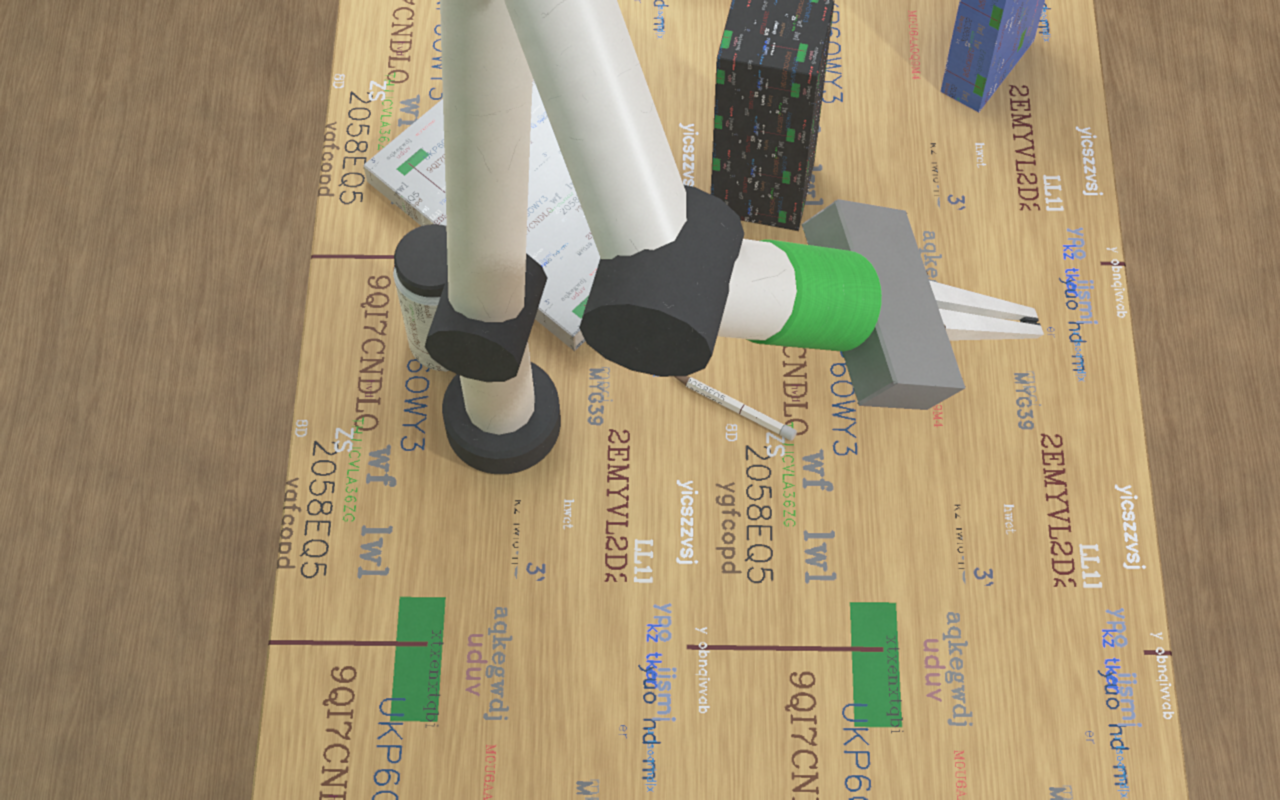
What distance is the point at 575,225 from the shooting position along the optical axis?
1.556 m

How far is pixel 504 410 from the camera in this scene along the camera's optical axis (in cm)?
142.5

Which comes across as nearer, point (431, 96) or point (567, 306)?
point (567, 306)

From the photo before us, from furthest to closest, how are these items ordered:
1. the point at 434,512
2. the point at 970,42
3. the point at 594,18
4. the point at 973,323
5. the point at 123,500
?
the point at 123,500 → the point at 970,42 → the point at 434,512 → the point at 973,323 → the point at 594,18

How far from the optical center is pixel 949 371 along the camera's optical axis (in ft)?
3.549

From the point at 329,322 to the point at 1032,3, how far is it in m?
0.621

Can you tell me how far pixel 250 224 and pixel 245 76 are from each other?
0.233m

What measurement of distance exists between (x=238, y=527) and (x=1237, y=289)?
124.1cm

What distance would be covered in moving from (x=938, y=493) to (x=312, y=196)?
1243 millimetres

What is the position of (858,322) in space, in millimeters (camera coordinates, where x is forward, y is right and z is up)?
(1043, 116, 41)

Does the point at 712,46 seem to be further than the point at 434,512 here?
Yes

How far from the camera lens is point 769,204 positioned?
61.19 inches

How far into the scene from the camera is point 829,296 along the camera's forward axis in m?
1.023

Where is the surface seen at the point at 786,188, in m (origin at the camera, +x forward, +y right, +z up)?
(1.530, 0.114, 0.165)

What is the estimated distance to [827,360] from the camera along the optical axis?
1524 millimetres

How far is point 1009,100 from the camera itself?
1.639 meters

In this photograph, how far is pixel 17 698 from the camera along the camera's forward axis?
2.174 meters

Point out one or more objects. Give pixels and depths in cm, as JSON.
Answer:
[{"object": "pencil", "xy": [738, 407], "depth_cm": 149.5}]
